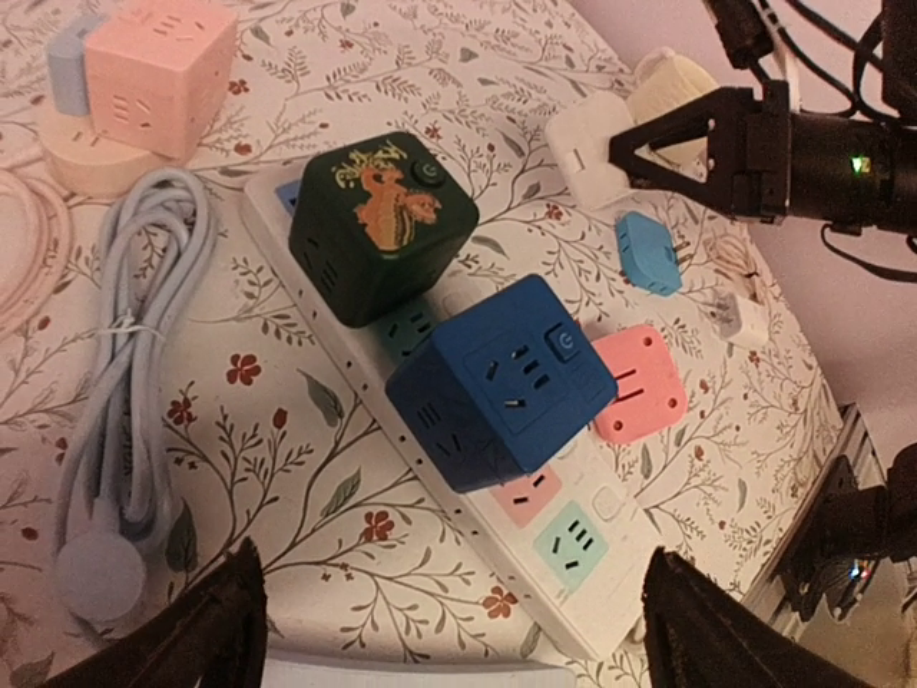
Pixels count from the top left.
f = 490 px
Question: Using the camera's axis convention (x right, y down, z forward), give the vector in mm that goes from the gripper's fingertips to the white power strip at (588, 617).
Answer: [63, 81, 106]

